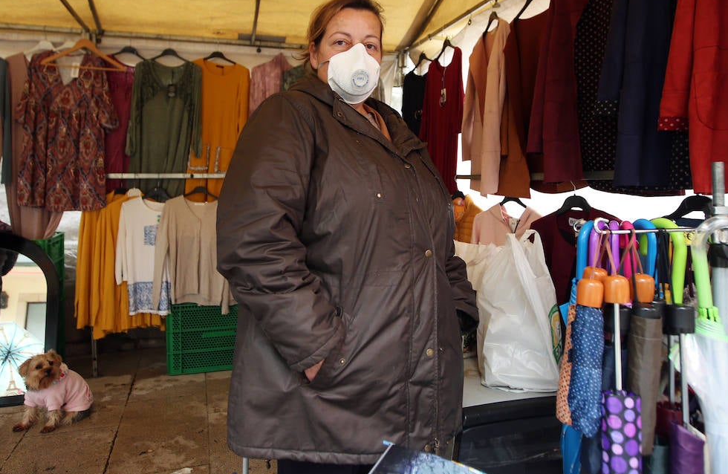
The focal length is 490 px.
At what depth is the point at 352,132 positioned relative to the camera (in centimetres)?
135

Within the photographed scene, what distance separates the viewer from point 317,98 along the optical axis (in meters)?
1.34

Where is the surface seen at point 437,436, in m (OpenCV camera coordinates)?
(0.19, 0.52, 1.32)

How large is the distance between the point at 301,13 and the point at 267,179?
124 inches

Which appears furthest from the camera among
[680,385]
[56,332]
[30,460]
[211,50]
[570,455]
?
[211,50]

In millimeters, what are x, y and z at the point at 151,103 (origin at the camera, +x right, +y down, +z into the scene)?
(-1776, -1118, 4047)

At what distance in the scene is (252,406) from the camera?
1.22 meters

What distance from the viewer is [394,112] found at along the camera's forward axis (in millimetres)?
1656

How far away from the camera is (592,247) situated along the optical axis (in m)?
1.14

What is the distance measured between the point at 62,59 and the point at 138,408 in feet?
9.09

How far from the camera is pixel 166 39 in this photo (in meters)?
4.14

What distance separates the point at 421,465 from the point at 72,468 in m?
2.76

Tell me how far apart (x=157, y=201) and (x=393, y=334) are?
345 centimetres

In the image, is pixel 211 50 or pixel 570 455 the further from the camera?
pixel 211 50

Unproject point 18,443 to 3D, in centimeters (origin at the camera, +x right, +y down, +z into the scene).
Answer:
(-203, 121, 291)

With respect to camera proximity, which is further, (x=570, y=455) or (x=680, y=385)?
(x=570, y=455)

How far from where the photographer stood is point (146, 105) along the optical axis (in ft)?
13.3

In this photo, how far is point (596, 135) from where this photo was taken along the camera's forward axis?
2083 mm

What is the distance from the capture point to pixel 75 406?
10.5 ft

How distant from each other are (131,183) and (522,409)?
12.1 ft

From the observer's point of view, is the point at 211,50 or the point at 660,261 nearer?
the point at 660,261

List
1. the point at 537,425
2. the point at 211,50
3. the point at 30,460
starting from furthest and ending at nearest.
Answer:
the point at 211,50, the point at 30,460, the point at 537,425

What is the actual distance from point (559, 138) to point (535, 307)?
2.62ft
